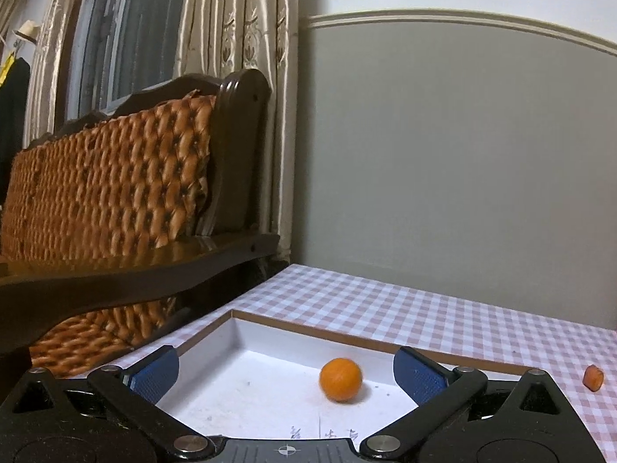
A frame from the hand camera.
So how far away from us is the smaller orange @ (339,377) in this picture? 268 mm.
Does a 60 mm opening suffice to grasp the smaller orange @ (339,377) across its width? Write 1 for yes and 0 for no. 1
